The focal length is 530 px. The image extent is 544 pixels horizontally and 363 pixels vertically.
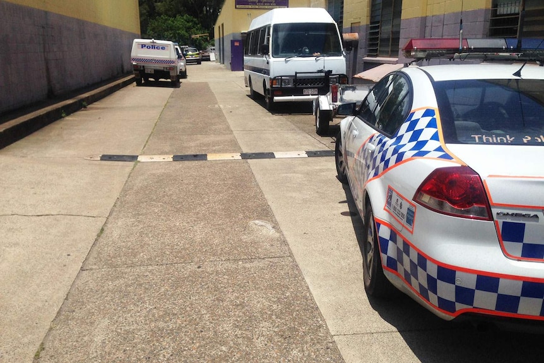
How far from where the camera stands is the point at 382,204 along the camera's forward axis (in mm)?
3514

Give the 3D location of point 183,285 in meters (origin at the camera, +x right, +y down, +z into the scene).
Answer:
(-0.69, 0.81, 4.11)

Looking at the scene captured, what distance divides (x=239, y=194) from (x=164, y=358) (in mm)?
3615

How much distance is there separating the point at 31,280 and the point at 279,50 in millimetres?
10695

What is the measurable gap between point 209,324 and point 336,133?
7990 mm

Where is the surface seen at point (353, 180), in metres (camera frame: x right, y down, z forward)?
(0.76, -0.01, 4.91)

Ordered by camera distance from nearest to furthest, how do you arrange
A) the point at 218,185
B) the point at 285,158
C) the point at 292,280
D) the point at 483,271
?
the point at 483,271, the point at 292,280, the point at 218,185, the point at 285,158

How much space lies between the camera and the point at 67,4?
1638cm

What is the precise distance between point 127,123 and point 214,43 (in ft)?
177

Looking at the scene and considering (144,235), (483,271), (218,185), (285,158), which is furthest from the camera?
(285,158)

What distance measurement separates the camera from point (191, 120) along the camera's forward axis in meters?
13.1

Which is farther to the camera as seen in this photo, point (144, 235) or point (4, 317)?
point (144, 235)

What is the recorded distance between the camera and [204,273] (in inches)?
170

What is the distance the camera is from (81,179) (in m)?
7.23

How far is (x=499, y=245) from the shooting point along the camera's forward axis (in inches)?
106

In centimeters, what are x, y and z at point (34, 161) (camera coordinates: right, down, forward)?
(-365, -31, 809)

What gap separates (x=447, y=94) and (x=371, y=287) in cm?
145

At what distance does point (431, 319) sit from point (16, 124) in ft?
28.1

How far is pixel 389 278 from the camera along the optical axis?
11.1 ft

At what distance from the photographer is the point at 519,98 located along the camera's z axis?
3.47 m

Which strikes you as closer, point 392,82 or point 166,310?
point 166,310

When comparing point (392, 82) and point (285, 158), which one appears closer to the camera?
point (392, 82)

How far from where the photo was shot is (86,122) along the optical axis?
1240 centimetres
